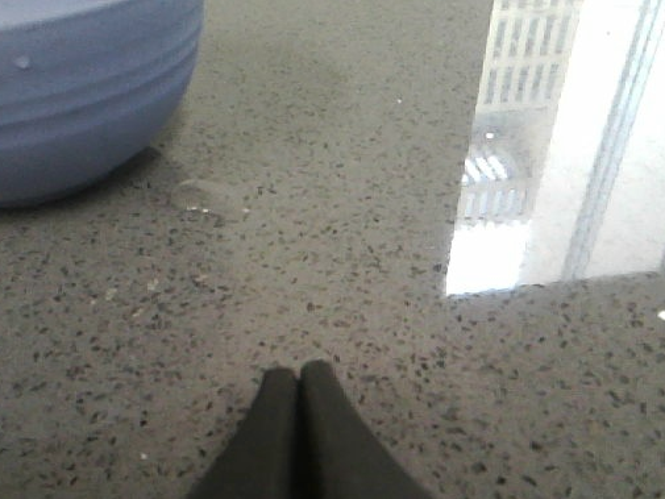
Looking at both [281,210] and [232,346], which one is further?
[281,210]

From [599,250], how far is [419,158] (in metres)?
0.076

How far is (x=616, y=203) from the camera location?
23.2 centimetres

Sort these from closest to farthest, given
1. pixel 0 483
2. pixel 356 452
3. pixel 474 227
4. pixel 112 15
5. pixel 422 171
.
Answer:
pixel 356 452 < pixel 0 483 < pixel 112 15 < pixel 474 227 < pixel 422 171

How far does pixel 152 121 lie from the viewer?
0.213 metres

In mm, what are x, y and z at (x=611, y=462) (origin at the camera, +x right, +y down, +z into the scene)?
(62, 48, 149)

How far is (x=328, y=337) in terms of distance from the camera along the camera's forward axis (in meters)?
0.177

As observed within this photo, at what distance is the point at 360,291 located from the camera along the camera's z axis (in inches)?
7.55

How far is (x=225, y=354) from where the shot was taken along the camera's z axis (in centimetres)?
17.1

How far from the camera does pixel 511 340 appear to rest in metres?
0.178

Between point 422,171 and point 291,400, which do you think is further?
point 422,171

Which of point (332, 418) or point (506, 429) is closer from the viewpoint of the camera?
point (332, 418)

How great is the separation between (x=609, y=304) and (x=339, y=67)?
0.187 m

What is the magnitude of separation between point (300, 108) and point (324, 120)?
16mm

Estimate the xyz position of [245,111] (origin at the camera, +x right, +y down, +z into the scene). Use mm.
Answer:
(-39, -62, 284)

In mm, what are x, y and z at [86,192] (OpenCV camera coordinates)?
(-89, -20, 230)

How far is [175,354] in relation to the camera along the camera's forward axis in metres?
0.170

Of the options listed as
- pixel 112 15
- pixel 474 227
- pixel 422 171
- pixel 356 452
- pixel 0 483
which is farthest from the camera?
pixel 422 171

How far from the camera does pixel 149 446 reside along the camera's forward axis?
148 millimetres

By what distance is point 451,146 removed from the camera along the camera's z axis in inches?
10.30

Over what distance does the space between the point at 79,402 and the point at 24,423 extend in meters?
0.013

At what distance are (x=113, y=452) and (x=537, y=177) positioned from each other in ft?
0.578

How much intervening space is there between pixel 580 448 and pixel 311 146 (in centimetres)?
15.3
